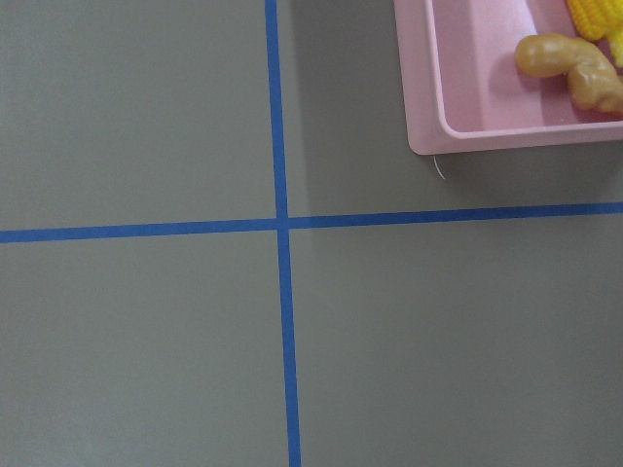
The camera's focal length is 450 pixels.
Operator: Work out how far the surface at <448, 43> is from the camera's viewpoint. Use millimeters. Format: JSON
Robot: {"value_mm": 386}
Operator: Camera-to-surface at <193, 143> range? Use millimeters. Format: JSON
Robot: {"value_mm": 377}
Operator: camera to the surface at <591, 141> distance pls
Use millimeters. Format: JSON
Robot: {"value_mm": 378}
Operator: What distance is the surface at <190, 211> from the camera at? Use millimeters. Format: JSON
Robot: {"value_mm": 376}
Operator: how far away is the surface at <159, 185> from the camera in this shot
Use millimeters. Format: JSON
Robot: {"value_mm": 375}
